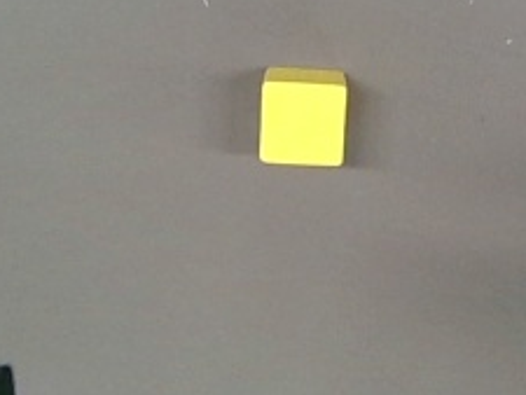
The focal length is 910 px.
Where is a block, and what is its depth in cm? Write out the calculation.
Location: (305, 104)
Edge pixels: (303, 68), (303, 164)
Apparent size = 164 - 68 = 96 px
True size ~ 5.8 cm
Distance from the camera = focal length * true size / apparent size = 910 * 5.8 / 96 = 55.0 cm
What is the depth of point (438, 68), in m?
0.578
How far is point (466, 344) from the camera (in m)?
0.613
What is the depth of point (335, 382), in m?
0.618
